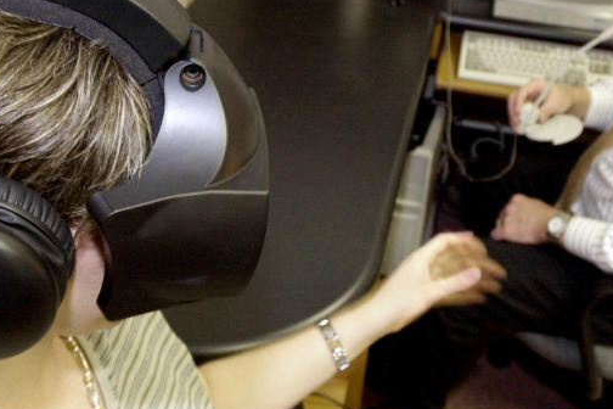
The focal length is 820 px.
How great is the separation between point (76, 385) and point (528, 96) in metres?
1.40

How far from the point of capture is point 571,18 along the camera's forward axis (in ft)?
6.64

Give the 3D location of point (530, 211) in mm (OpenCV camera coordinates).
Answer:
(464, 13, 1710)

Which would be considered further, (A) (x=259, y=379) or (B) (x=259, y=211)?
(A) (x=259, y=379)

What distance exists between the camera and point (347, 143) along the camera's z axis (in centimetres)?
144

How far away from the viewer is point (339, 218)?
49.2 inches

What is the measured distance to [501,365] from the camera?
7.15ft

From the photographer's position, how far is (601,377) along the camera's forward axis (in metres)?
1.54

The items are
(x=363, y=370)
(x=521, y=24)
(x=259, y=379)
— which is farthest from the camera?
(x=521, y=24)

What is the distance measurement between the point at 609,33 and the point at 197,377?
147 cm

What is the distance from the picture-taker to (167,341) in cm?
91

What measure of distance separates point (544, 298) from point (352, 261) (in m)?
0.58

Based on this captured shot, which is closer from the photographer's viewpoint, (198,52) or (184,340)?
(198,52)

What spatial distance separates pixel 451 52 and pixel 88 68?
1.64 m

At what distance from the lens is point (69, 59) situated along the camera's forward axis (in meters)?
0.50

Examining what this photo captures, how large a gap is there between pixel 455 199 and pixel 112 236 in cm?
219

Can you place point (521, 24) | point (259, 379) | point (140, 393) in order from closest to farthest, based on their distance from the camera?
point (140, 393) → point (259, 379) → point (521, 24)

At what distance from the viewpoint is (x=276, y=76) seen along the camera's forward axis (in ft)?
5.37

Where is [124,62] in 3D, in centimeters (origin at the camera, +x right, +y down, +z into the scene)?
(-12, -9, 53)

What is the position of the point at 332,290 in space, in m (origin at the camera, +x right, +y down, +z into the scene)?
(0.03, 0.11, 1.11)

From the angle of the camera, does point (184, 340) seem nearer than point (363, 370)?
Yes

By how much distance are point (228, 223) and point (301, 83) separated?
1.09 meters

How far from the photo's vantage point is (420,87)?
5.49 feet
